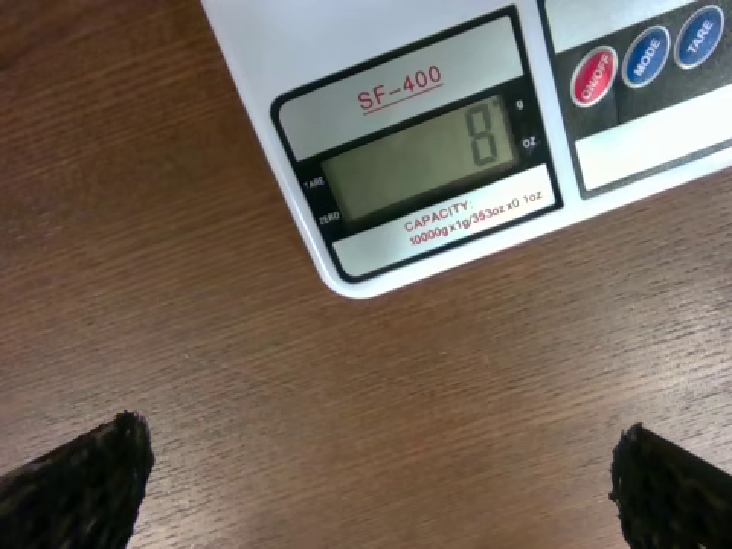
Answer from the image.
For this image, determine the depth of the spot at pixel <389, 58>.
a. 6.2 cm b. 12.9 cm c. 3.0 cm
b
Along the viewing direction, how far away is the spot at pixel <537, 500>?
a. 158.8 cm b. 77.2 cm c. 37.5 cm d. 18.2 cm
d
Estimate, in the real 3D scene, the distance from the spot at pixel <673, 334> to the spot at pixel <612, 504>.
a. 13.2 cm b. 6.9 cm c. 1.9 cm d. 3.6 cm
b
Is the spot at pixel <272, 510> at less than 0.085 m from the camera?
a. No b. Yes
a
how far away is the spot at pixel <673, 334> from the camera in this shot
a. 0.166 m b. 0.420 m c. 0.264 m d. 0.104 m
a
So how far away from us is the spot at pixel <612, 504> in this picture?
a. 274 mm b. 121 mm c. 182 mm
c
